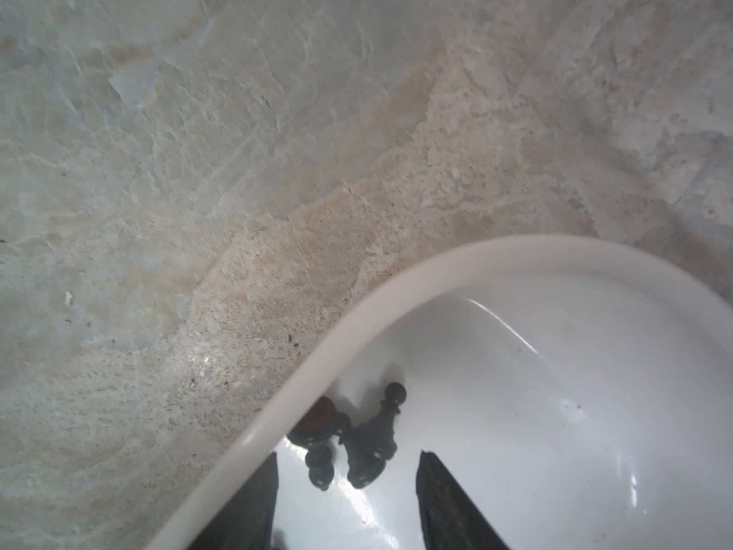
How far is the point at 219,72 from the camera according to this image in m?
0.11

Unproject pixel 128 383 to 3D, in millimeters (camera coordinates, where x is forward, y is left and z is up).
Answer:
(115, 96, -41)

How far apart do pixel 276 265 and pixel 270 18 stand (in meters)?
0.08

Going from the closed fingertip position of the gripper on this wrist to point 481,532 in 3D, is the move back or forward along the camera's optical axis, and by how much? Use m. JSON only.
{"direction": "back", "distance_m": 0.030}

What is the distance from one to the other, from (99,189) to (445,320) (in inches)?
5.41

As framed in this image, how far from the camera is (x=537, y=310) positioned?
11.9cm

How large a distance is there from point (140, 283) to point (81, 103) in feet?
0.21

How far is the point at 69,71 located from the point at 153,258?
0.07 metres

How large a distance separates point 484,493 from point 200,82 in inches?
7.19

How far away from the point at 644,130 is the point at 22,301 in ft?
0.79

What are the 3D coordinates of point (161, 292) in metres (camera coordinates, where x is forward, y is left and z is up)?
(0.113, 0.079, -0.006)

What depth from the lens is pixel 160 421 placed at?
116 millimetres

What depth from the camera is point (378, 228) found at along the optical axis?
0.11m

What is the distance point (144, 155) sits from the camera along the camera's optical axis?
0.360ft

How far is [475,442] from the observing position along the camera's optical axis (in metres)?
0.12

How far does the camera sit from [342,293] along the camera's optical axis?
115 millimetres

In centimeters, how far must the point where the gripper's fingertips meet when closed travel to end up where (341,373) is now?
3.2

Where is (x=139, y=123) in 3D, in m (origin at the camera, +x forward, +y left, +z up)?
(0.109, 0.082, 0.051)

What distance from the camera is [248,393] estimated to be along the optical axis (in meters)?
0.12

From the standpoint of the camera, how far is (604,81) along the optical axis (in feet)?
0.38

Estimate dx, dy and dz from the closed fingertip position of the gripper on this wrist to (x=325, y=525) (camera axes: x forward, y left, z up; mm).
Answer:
(31, 10, -41)

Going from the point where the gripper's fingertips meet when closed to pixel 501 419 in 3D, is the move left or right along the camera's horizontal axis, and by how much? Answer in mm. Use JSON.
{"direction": "right", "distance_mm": 60}

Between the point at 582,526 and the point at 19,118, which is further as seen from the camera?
the point at 582,526
